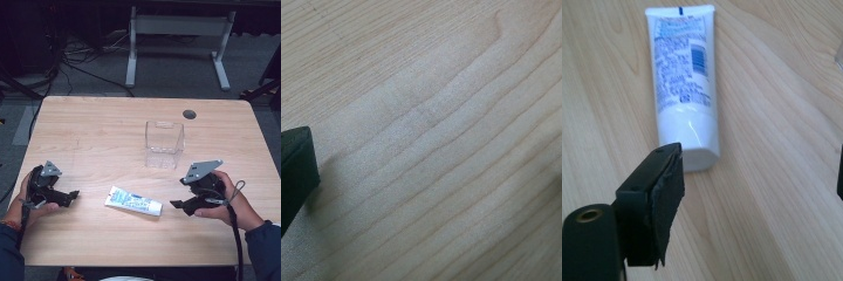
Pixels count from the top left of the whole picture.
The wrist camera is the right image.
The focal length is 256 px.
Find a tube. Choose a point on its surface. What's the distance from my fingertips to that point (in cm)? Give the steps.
Where the fingertips would meet: pixel (759, 155), depth ≈ 11.2 cm
Tube: pixel (685, 88), depth ≈ 16.6 cm
Ahead = object depth - fingertip depth = 16.6 - 11.2 = 5.4 cm
Right of the fingertips ≈ -4.4 cm
Down from the fingertips ≈ -4.0 cm
Distance = √(ahead² + right² + down²) = √(5.4² + (-4.4)² + (-4.0)²) = 8.0 cm
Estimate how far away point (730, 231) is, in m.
0.167
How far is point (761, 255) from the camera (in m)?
0.163
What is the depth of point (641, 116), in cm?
19.5
